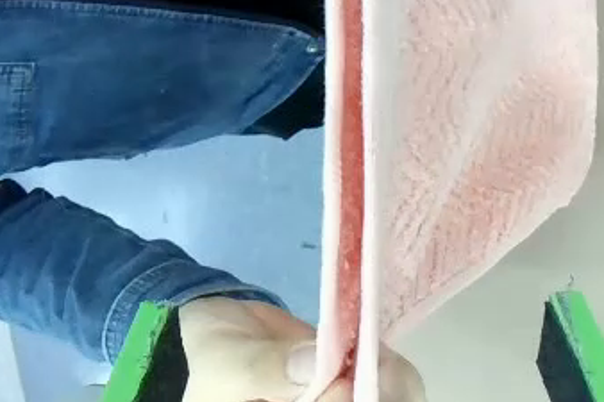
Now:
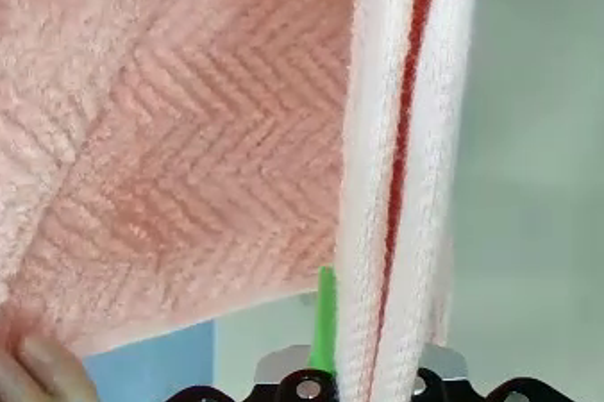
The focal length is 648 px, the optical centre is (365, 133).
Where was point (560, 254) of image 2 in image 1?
out of view
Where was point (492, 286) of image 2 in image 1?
[575, 279]
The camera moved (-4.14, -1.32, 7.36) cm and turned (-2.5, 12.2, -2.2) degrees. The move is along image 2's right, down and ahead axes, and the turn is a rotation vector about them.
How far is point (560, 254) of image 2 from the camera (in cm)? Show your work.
Same point in image 1: out of view, so can't triangulate
Depth ≈ 49.6 cm
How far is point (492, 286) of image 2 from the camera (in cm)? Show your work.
Same point in image 1: (575, 279)
Lens distortion: too large to triangulate
Depth ≈ 51.9 cm
